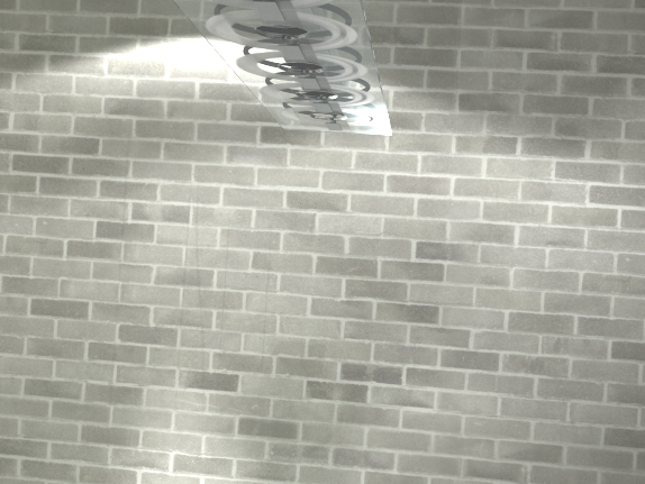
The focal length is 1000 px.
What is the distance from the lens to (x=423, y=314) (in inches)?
161

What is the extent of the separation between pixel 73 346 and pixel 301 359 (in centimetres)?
99

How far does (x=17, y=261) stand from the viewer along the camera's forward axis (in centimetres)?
428

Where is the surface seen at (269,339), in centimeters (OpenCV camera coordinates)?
(-22, 41, 414)

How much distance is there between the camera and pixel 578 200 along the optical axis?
13.3ft

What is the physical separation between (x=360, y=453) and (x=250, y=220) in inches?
42.1

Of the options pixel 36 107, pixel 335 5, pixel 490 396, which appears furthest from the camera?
pixel 36 107

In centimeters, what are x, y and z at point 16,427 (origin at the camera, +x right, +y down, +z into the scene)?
(-132, 80, 424)

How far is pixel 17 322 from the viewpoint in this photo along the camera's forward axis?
14.0ft

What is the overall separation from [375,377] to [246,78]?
2.25m

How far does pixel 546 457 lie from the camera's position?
4.00 m

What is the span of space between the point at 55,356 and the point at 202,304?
0.68m

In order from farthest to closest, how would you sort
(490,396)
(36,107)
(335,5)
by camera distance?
(36,107)
(490,396)
(335,5)

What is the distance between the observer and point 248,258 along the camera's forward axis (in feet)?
13.7

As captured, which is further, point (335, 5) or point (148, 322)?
point (148, 322)

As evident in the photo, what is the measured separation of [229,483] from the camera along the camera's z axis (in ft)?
13.5

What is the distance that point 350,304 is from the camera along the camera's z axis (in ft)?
13.5

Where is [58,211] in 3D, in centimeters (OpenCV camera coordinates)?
(-113, -13, 427)

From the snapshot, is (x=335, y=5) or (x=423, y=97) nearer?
(x=335, y=5)

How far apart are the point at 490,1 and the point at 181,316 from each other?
71.5 inches

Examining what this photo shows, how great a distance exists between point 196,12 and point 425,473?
285 cm

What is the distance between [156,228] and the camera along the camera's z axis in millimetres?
4222

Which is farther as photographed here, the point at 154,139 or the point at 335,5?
the point at 154,139
